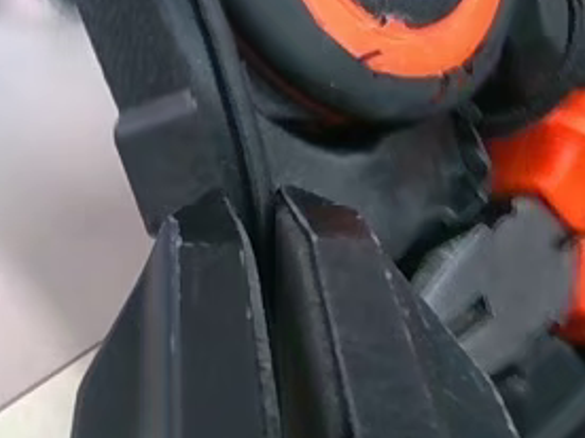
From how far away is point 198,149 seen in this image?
9.4 cm

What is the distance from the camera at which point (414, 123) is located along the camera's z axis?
118mm

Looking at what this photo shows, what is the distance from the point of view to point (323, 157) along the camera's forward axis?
0.111m

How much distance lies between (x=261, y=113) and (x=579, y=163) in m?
0.069

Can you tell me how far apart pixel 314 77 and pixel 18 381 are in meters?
0.095

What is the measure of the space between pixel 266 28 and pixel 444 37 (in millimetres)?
32

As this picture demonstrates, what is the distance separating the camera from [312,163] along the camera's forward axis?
110 mm

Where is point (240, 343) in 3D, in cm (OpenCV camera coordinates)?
(-0.4, 1.0, 6.7)

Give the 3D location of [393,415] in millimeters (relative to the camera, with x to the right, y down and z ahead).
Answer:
(7, 14, 64)

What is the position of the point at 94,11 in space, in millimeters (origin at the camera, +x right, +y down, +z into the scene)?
(-25, -26, 101)

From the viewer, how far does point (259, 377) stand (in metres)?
0.065

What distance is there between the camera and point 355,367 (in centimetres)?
6.6

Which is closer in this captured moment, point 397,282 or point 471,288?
point 397,282

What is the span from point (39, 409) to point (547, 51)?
0.114m

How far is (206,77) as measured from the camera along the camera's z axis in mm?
93

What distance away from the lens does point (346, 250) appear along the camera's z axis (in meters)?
0.079

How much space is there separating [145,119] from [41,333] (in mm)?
88

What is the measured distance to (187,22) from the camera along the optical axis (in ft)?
0.303

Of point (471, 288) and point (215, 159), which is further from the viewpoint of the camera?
point (471, 288)
